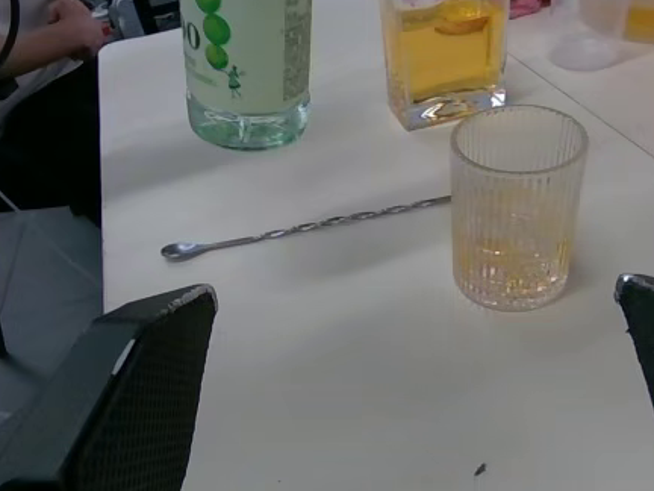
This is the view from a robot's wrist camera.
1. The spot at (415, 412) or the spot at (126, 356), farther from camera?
spot at (415, 412)
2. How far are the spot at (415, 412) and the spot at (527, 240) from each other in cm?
10.7
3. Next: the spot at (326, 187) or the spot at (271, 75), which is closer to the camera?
spot at (271, 75)
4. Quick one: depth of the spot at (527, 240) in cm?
30.6
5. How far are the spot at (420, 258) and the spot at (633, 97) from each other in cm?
26.9
